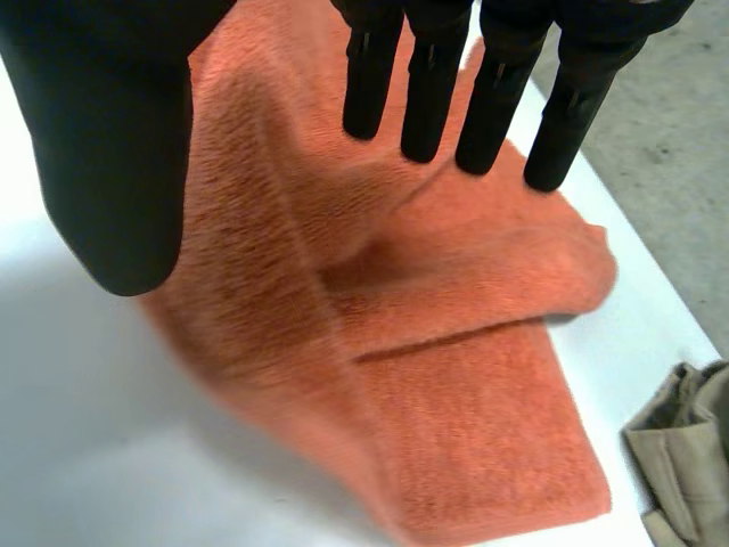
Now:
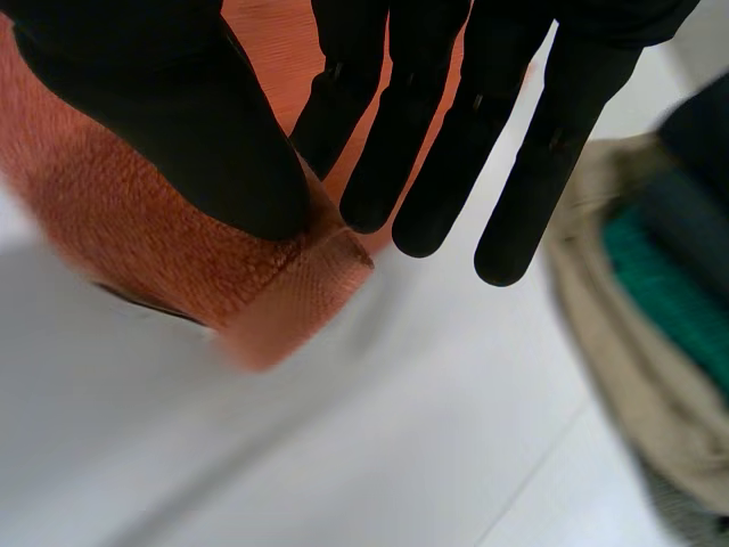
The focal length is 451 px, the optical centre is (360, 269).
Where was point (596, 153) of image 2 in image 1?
[699, 437]
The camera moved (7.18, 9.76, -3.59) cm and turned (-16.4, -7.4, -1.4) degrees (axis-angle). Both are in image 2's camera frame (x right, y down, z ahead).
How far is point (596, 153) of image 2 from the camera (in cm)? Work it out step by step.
In image 1: (699, 437)
Lens distortion: small
Corrected for the turn = (699, 437) rotated by (16.4, 7.4, 1.4) degrees = (769, 320)
Disparity in x = 769 - 596 = 173 px
Pixels from centre = 769 - 360 = 409 px
Depth = (focal length * move right - pixels from centre * move ahead) / disparity = (451 * 7.18 - 409 * (-3.59)) / 173 = (3238.18 - (-1468.31)) / 173 = 4706.49 / 173 = 27.2 cm
